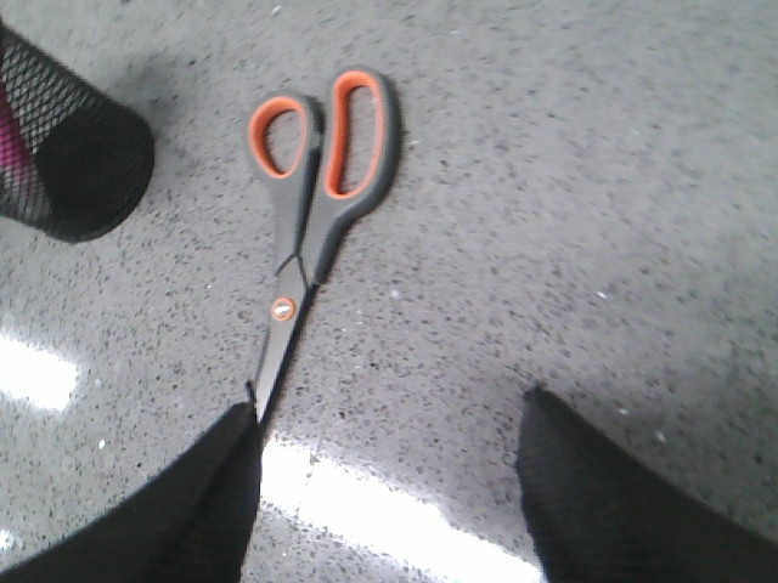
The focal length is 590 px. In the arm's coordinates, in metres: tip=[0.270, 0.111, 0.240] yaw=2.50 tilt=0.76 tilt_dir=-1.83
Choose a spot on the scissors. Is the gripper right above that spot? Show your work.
Scissors: at (304, 231)
Spot straight below the gripper: (506, 460)
Gap right in the image ~ -0.081 m
Gap up in the image ~ 0.103 m
Image right, in the arm's axes = (cos(yaw), sin(yaw)) = (cos(2.50), sin(2.50)) = (-0.801, 0.598)
Image up, in the arm's axes = (-sin(yaw), cos(yaw)) = (-0.598, -0.801)
Move = gap right * image right + gap up * image up = -0.081 * (-0.801, 0.598) + 0.103 * (-0.598, -0.801) = (0.003, -0.131) m
New position = tip + move = (0.270, 0.111) + (0.003, -0.131) = (0.273, -0.020) m
Distance to move = sqrt(0.003**2 + (-0.131)**2) = 0.131 m
Lined up (within 0.02 m)? 0.131 >= 0.02, so no
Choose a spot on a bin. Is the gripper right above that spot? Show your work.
Bin: at (72, 159)
Spot straight below the gripper: (506, 460)
Gap right in the image ~ -0.195 m
Gap up in the image ~ 0.151 m
Image right, in the arm's axes = (cos(yaw), sin(yaw)) = (cos(2.50), sin(2.50)) = (-0.801, 0.598)
Image up, in the arm's axes = (-sin(yaw), cos(yaw)) = (-0.598, -0.801)
Move = gap right * image right + gap up * image up = -0.195 * (-0.801, 0.598) + 0.151 * (-0.598, -0.801) = (0.066, -0.238) m
New position = tip + move = (0.270, 0.111) + (0.066, -0.238) = (0.336, -0.127) m
Distance to move = sqrt(0.066**2 + (-0.238)**2) = 0.247 m
Lined up (within 0.02 m)? 0.247 >= 0.02, so no
